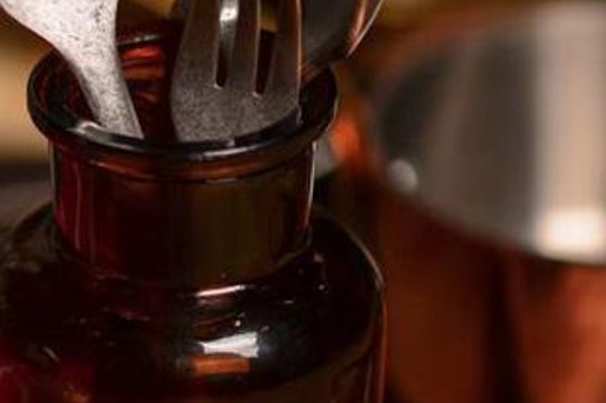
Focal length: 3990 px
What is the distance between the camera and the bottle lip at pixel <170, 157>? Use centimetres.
That's 62.4cm.
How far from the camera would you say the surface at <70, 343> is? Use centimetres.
It's roughly 65.2cm from the lens.
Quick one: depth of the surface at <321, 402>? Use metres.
Estimated at 0.651m.
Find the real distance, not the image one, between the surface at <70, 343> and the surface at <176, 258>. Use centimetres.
It's about 2.5cm.
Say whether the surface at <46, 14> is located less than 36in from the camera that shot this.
Yes
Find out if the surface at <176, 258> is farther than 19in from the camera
Yes
